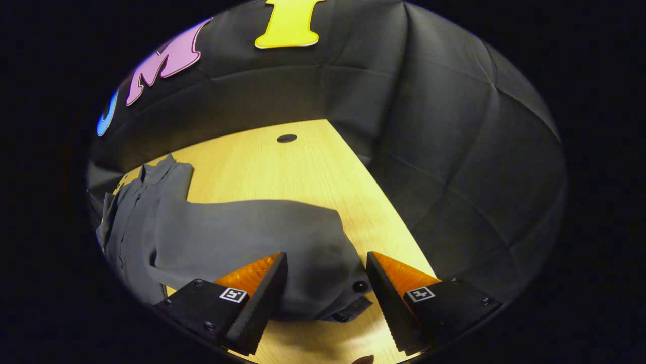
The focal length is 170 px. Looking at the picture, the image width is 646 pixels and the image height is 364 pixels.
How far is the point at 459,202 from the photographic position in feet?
1.478

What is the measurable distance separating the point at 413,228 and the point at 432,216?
12.1cm

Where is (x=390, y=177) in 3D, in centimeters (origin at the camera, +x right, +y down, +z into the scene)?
(29.2, -4.2, 66.8)

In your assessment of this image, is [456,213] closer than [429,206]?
Yes

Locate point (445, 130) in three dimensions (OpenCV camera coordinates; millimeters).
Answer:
(453, -237, 441)

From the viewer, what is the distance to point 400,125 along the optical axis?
552 mm

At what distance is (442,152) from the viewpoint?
1.572ft

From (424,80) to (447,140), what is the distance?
288 millimetres

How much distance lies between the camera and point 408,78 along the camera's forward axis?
0.436 m

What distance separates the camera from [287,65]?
1.116 ft

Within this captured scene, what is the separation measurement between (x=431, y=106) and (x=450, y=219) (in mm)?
498

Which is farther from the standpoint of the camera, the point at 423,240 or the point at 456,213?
the point at 423,240

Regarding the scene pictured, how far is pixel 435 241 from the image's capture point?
1.758ft

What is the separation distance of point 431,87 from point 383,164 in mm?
442

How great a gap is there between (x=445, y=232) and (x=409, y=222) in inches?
7.40

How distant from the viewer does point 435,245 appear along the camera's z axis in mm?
535

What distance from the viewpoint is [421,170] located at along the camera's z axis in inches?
22.30

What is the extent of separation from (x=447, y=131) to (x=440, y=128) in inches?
1.22

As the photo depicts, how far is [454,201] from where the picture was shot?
464mm

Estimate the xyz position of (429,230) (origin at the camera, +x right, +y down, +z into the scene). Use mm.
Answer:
(453, 214, 562)

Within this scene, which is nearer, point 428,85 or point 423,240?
point 428,85
